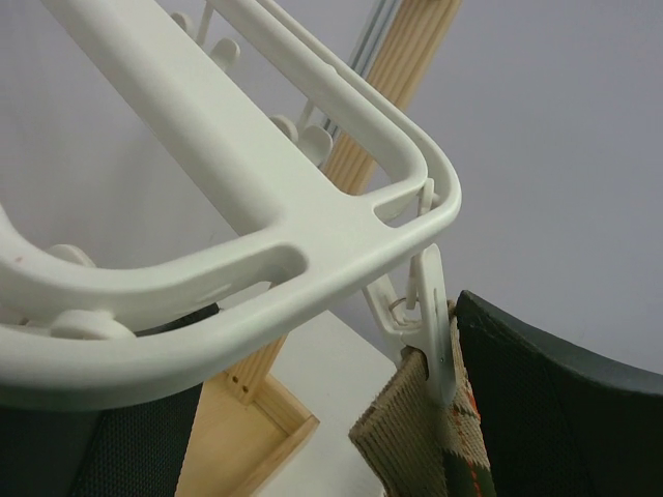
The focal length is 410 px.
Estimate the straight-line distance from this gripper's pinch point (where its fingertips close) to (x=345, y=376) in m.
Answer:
0.62

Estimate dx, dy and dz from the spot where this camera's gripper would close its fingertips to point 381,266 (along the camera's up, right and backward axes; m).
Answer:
(0.015, 0.012, 0.055)

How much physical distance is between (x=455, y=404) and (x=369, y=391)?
0.63 m

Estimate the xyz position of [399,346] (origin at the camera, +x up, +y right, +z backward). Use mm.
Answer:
(-31, 20, -129)

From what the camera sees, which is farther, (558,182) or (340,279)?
(558,182)

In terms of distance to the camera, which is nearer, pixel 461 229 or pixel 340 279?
pixel 340 279

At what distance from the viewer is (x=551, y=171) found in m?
0.69

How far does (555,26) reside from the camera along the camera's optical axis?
2.109ft

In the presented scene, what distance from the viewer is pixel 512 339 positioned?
100 mm

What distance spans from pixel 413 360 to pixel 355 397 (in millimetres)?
619

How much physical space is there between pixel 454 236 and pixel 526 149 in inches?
7.82

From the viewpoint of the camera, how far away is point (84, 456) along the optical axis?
0.07m

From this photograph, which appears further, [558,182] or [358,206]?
[558,182]

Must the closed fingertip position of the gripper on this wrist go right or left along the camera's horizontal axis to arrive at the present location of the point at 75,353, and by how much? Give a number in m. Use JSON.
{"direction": "left", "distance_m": 0.040}

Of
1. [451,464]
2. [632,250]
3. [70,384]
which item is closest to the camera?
[70,384]

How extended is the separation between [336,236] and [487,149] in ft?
2.33

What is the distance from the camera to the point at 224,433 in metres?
0.53

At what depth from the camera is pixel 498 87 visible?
698mm

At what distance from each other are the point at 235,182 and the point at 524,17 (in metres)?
0.75

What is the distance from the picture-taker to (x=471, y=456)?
0.397 feet

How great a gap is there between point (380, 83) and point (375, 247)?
344 mm

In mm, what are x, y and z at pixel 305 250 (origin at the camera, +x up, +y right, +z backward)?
(0, -7, -86)

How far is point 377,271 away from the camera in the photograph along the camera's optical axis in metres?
0.09

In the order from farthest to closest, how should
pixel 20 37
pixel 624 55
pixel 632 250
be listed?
pixel 632 250 → pixel 624 55 → pixel 20 37

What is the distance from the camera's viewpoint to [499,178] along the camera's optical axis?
725 mm

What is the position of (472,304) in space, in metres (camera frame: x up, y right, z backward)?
(-0.018, 0.044, -0.131)

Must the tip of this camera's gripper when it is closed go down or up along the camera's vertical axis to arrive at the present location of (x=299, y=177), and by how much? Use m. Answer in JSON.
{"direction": "up", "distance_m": 0.036}
